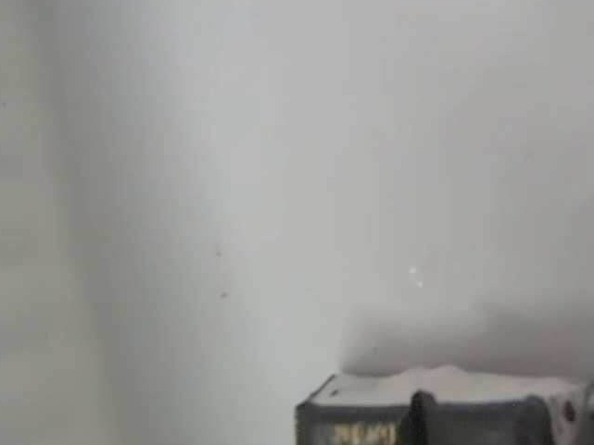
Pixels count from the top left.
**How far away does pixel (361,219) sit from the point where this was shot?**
12.5 cm

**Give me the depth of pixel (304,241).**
12.9 cm

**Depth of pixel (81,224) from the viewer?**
14.3 cm

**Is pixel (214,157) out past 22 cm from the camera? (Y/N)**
N

